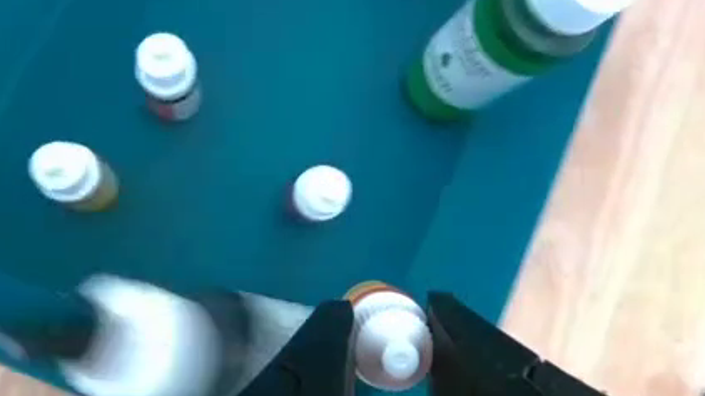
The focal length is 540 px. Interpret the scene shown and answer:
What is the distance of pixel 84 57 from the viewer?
7.80 inches

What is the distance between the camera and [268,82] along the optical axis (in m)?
0.214

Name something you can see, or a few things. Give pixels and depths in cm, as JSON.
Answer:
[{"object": "tiny orange bottle", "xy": [381, 333], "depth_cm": 9.1}]

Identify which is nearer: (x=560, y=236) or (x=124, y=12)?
(x=124, y=12)

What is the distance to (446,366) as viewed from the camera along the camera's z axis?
0.274 feet

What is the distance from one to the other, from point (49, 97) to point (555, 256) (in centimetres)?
21.0

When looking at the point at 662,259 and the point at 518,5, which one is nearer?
the point at 518,5

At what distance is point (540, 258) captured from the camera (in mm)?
232

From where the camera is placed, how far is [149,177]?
0.197 m

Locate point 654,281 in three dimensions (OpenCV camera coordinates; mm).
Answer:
(134, 37, 243)

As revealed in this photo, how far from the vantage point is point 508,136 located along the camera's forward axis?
206 millimetres

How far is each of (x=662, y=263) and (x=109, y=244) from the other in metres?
0.234

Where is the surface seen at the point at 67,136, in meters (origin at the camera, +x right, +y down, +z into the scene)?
(-0.103, -0.022, 0.192)

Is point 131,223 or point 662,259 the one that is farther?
point 662,259

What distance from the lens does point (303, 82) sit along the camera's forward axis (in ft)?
0.713

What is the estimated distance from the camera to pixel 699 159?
260 millimetres

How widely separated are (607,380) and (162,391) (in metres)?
0.191

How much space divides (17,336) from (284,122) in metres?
0.122
